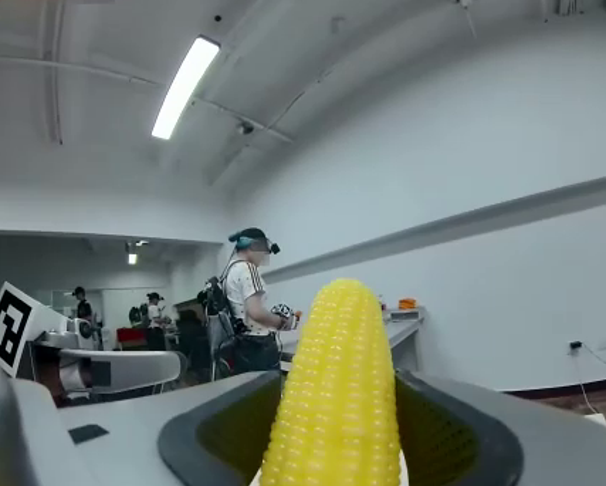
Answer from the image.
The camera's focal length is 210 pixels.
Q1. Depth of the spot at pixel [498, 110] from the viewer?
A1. Around 1.073 m

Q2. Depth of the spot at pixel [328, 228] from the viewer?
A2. Around 2.191 m

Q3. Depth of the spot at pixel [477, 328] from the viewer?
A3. Around 1.177 m

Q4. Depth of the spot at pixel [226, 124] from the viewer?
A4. Around 2.567 m

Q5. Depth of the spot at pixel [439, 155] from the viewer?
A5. Around 1.418 m

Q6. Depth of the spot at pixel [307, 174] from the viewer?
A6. Around 2.473 m

